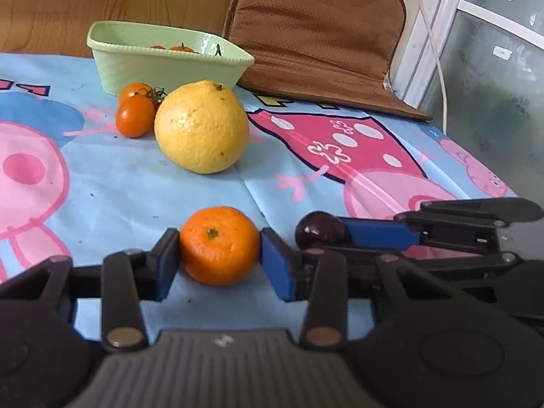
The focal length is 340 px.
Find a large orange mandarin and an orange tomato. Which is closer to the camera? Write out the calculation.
Large orange mandarin: at (219, 239), depth: about 14.2 cm
Orange tomato: at (136, 113), depth: about 24.3 cm
Comparison: 14.2 < 24.3
Answer: large orange mandarin
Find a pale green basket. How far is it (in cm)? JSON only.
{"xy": [124, 56], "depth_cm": 27.9}
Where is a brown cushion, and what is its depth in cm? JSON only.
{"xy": [319, 25], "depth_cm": 52.3}
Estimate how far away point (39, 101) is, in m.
0.264
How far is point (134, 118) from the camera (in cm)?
24.2
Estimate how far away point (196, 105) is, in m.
0.207
